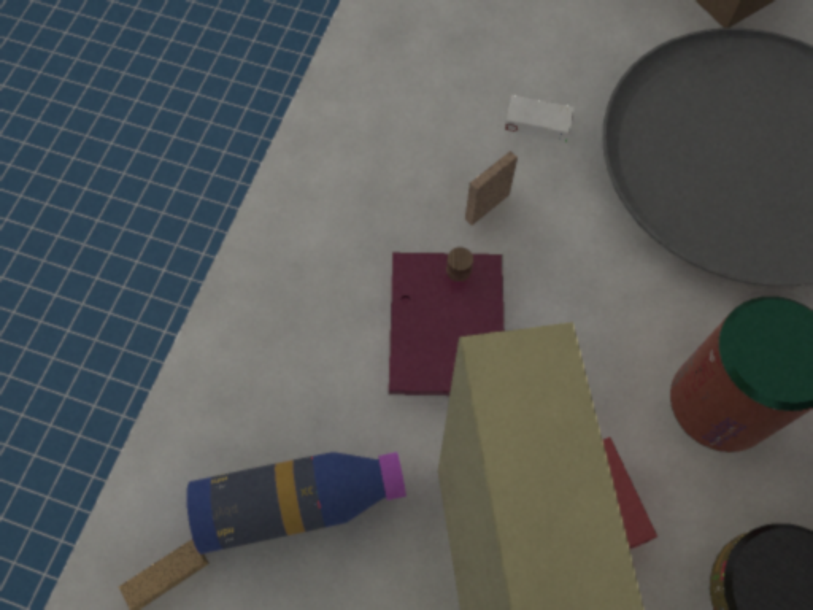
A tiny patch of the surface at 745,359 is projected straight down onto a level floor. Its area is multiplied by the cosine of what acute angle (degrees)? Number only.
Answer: 0
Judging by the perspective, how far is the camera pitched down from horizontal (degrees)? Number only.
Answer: 66
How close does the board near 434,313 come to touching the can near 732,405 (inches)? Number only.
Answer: 4.6
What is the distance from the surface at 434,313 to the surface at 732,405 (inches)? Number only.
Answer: 8.5
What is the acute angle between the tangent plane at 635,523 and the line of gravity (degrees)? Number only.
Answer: 90
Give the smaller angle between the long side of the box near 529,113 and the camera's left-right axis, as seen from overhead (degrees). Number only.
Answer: 14
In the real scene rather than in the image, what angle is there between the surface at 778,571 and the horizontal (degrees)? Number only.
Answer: 0
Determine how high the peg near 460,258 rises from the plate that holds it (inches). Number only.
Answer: 0.8
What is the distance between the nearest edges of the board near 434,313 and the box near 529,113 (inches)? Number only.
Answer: 4.7
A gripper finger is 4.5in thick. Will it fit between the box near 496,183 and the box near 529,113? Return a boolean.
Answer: false
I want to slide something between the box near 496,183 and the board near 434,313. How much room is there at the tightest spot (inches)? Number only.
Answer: 1.1
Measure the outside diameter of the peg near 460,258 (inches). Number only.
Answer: 0.8
